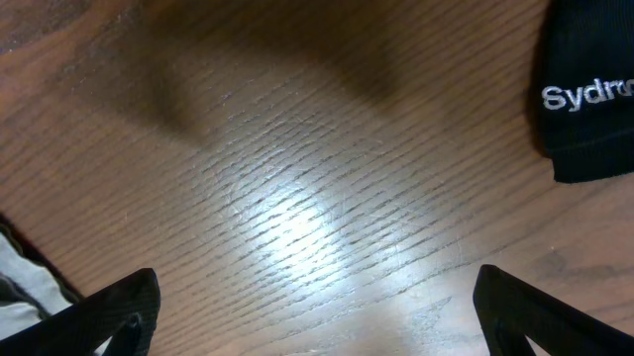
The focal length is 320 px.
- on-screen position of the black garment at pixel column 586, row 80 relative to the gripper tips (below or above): above
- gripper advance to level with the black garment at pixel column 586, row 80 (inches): 2.2
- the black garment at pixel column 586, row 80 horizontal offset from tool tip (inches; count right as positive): +4.1
